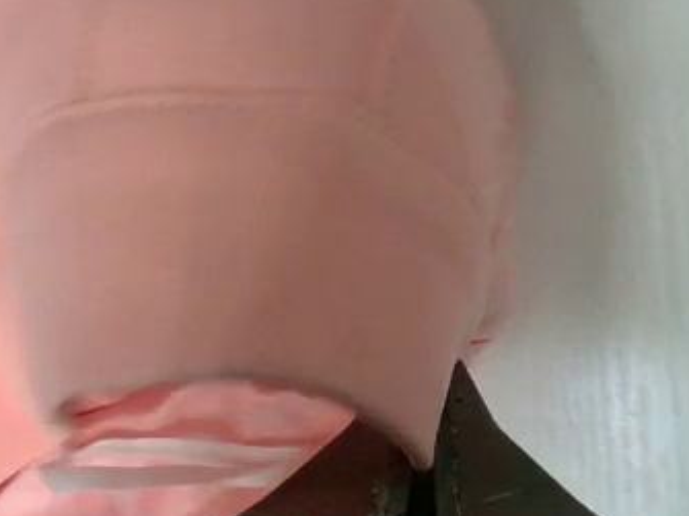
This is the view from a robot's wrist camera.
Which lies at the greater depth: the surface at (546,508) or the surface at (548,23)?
surface at (548,23)

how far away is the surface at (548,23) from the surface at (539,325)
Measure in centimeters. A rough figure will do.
7

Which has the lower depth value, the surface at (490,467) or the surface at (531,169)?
surface at (490,467)

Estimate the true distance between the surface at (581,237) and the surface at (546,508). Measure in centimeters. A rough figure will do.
11

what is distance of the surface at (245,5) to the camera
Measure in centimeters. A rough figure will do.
18

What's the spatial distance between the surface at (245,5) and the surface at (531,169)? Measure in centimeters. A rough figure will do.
7

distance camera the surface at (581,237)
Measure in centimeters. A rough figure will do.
19

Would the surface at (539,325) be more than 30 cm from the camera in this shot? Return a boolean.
false

